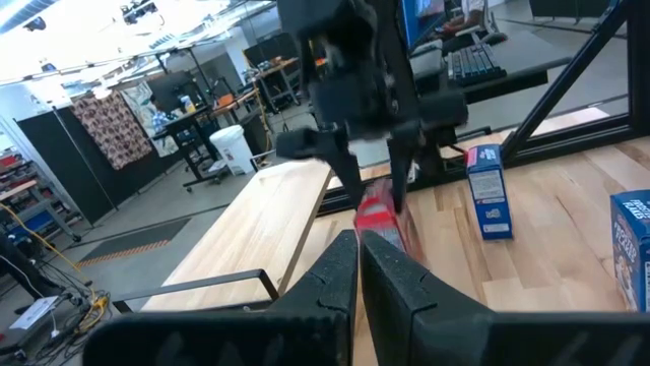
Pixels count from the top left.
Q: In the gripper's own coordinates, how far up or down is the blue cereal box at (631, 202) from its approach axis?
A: Down 5.6 cm
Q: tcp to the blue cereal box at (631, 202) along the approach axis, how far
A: 16.8 cm
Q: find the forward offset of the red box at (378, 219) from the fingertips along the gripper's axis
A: 17.1 cm
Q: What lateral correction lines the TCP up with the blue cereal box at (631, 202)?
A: Right 25.6 cm
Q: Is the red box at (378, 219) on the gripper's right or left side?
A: Right
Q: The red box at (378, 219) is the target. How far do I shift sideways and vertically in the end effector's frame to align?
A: Right 3.4 cm and down 7.3 cm
